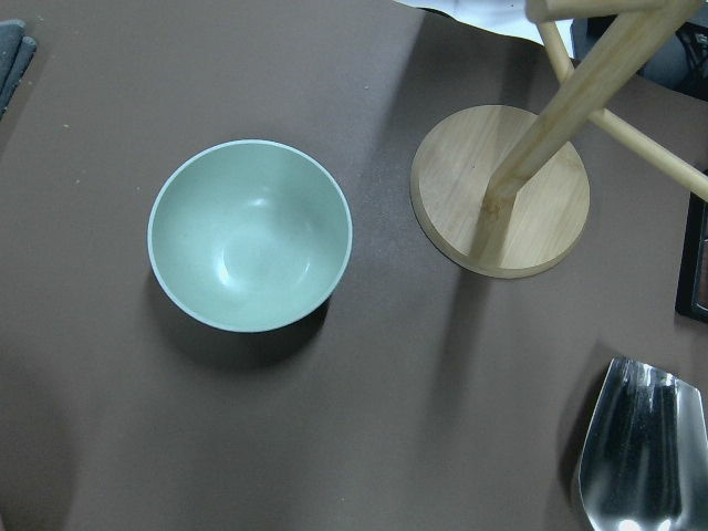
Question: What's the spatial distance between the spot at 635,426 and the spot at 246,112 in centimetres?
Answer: 38.4

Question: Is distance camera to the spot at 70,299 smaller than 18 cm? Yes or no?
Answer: no

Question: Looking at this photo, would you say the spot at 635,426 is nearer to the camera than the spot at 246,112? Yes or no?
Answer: yes

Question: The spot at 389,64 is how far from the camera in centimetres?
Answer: 44.9

